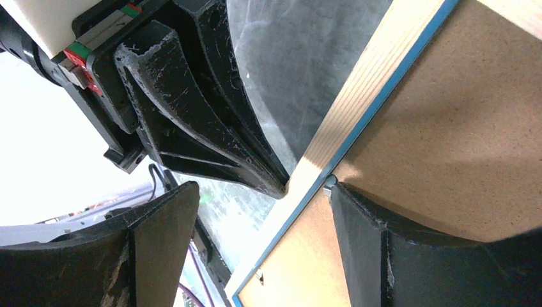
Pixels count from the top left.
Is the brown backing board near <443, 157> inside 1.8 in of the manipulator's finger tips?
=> No
